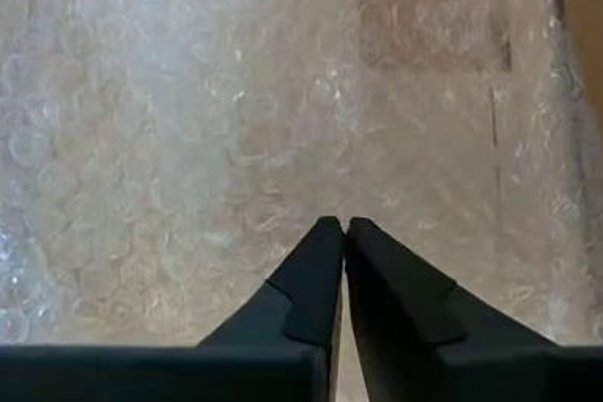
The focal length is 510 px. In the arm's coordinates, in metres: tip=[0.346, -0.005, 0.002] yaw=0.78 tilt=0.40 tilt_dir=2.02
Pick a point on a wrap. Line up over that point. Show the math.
Wrap: pixel (202, 98)
Going straight down, the gripper lands at: (348, 241)
Error right in the picture ≈ -0.034 m
Error up in the picture ≈ 0.032 m
Picture right, in the arm's axes = (cos(yaw), sin(yaw)) = (cos(0.78), sin(0.78)) = (0.711, 0.703)
Picture up, in the arm's axes = (-sin(yaw), cos(yaw)) = (-0.703, 0.711)
Move = error right × picture right + error up × picture up = -0.034 × (0.711, 0.703) + 0.032 × (-0.703, 0.711) = (-0.047, -0.001) m
Target = tip + move = (0.346, -0.005) + (-0.047, -0.001) = (0.299, -0.006) m
Distance to move = √((-0.047)² + (-0.001)²) = 0.047 m
Lined up to begin with (within 0.02 m)? 0.047 ≥ 0.02, so no
